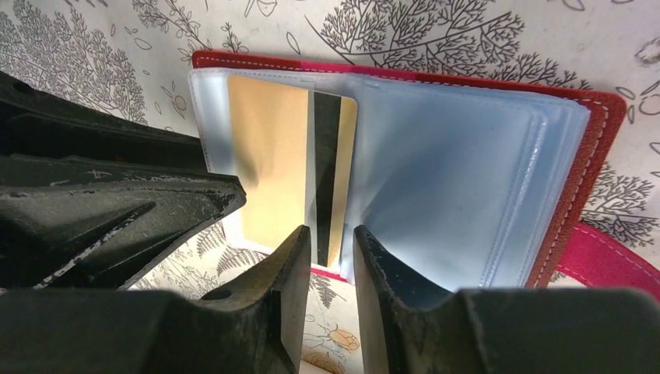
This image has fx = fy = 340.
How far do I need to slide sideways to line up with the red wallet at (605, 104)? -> 7.7 cm right
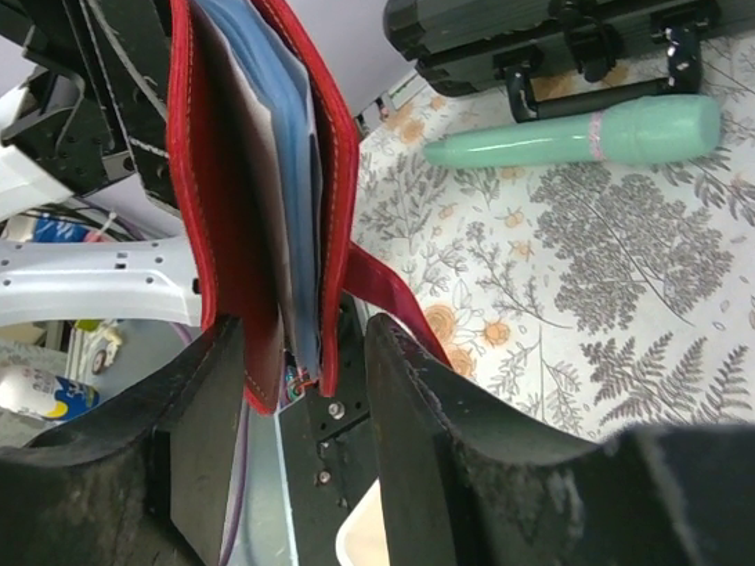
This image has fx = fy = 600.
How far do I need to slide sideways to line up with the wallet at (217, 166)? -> 1.7 cm left
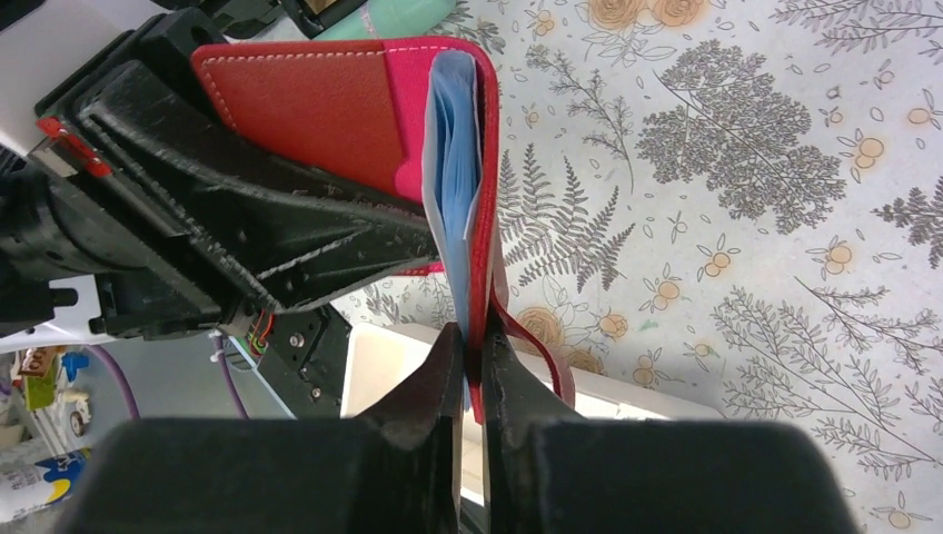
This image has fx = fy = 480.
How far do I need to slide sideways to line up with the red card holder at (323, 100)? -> 4.5 cm left
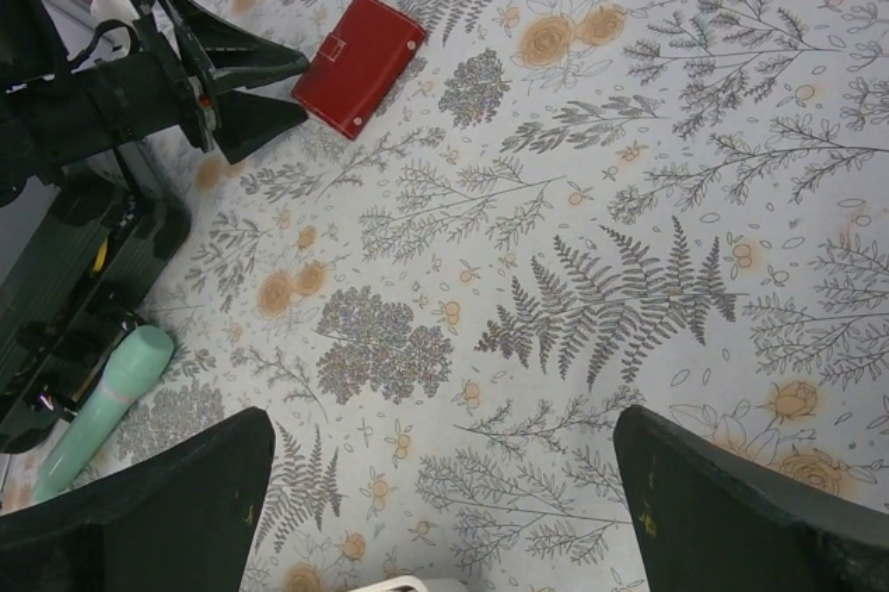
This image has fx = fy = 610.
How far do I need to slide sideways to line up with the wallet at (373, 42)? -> 5.9 cm left
